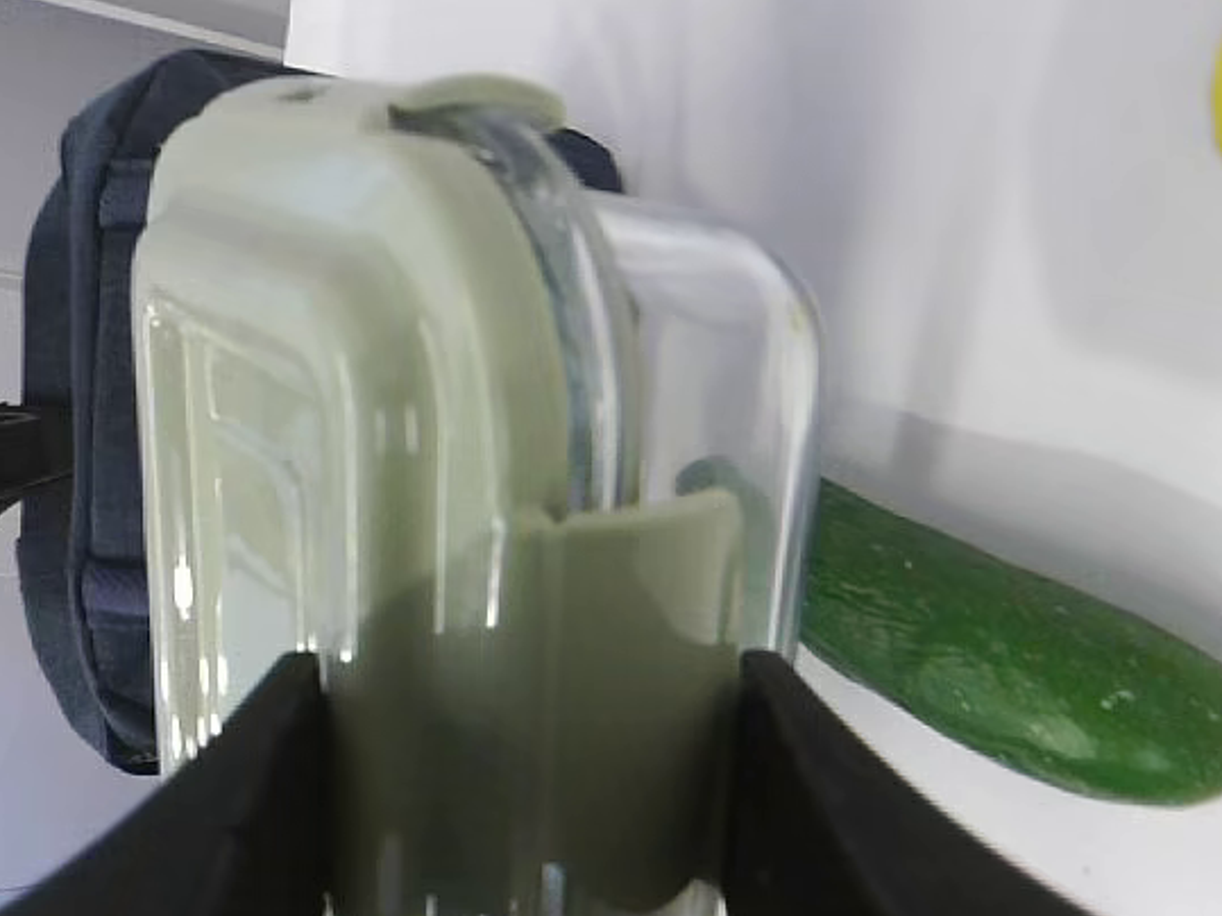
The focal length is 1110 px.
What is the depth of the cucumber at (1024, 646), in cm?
24.3
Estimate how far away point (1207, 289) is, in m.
0.242
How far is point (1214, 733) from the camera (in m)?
0.214
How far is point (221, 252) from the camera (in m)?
0.124
